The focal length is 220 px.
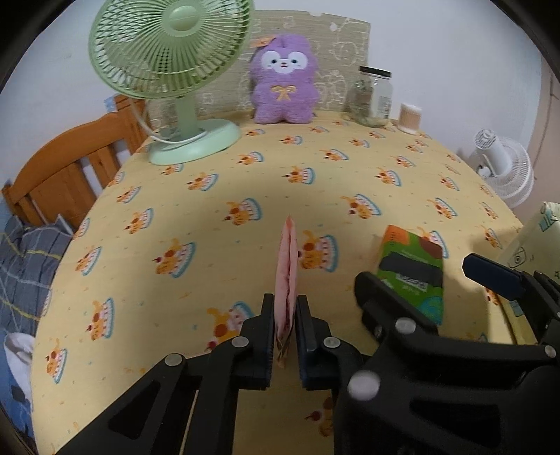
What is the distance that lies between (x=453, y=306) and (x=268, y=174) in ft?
0.76

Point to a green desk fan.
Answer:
(172, 70)

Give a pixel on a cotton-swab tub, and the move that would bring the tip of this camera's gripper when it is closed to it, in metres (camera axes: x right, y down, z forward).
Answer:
(410,118), offset (0.302, -0.333, 0.246)

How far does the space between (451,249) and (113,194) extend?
16.88 inches

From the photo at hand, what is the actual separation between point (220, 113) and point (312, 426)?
57.0cm

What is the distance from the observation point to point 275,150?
0.961 ft

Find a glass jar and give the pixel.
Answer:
(373, 96)

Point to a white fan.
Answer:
(507, 168)

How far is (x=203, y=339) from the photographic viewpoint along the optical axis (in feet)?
0.40

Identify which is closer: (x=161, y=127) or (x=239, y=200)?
(x=239, y=200)

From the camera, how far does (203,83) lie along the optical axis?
0.21m

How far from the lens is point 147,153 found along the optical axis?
329 millimetres

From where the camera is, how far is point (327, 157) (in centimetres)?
27.7

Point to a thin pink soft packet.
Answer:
(287, 265)

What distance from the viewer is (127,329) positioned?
11.9 cm

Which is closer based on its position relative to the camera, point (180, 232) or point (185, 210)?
point (180, 232)

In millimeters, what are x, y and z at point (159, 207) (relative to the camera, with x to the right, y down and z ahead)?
(-137, -42, 210)

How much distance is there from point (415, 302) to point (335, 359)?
0.08 metres

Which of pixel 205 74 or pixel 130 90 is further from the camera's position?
pixel 205 74

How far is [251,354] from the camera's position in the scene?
2.71 inches

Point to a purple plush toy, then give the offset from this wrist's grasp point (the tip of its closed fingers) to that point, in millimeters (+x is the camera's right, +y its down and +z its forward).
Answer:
(284, 81), offset (4, -345, 192)

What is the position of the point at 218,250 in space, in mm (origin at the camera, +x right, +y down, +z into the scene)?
(-52, 4, 169)
